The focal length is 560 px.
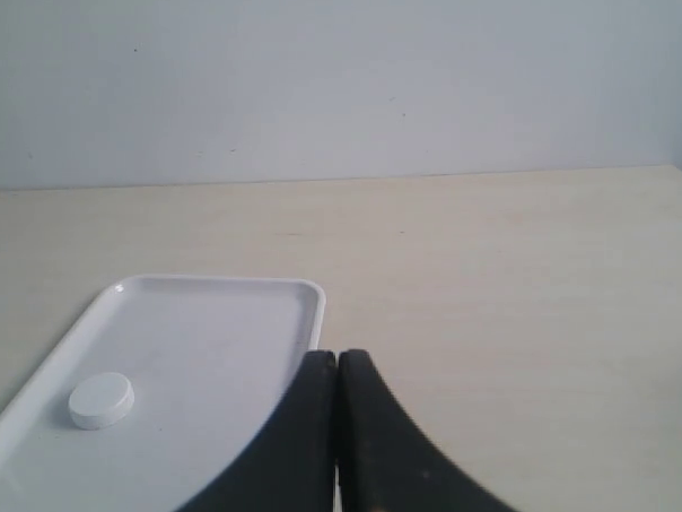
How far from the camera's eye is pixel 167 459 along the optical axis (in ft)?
1.112

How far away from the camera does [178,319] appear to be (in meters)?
0.455

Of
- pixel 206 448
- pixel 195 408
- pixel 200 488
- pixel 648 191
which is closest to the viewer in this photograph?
pixel 200 488

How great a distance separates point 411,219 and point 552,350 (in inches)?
8.91

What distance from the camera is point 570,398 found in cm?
37.4

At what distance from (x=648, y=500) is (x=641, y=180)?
457mm

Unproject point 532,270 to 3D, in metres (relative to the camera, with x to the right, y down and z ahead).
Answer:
(0.172, 0.013, 0.505)

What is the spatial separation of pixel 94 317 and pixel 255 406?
6.75 inches

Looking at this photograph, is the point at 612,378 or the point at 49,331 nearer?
the point at 612,378

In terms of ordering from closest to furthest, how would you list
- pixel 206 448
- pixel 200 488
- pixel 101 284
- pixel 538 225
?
pixel 200 488 < pixel 206 448 < pixel 101 284 < pixel 538 225

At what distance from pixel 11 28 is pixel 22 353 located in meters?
0.366

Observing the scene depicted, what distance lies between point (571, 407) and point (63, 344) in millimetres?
362

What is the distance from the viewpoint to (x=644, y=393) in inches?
14.84

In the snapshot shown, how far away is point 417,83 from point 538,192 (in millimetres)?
186

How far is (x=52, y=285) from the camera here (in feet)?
1.661

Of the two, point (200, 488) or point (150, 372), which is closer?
point (200, 488)

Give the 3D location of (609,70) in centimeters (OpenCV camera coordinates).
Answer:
(29.5, -20.4, 61.8)

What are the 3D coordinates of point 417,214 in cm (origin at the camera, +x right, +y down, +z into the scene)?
(8.3, -4.6, 60.7)

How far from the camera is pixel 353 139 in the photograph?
661mm

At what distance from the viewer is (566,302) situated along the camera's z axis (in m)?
0.463

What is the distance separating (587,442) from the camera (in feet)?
1.129

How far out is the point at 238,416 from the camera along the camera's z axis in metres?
0.366

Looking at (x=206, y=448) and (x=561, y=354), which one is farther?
(x=561, y=354)
